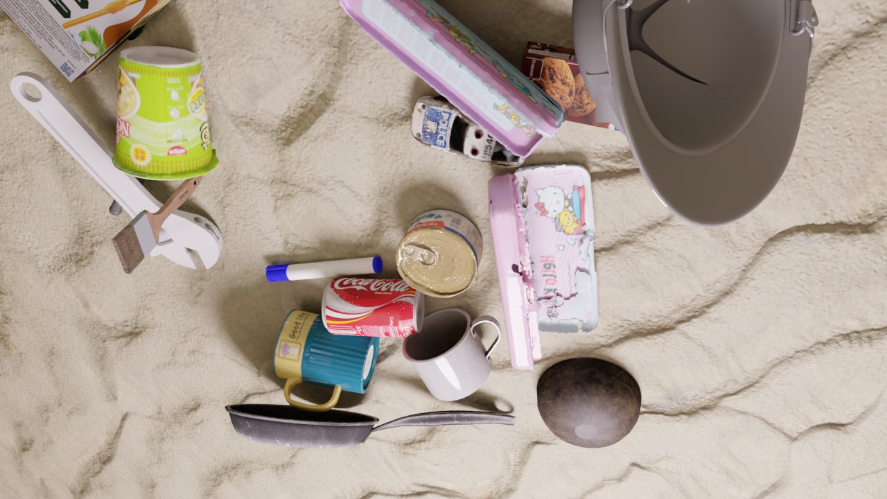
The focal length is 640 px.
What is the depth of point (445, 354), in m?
0.673
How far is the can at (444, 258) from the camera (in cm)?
66.3
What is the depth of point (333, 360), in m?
0.710
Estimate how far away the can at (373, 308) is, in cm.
70.8
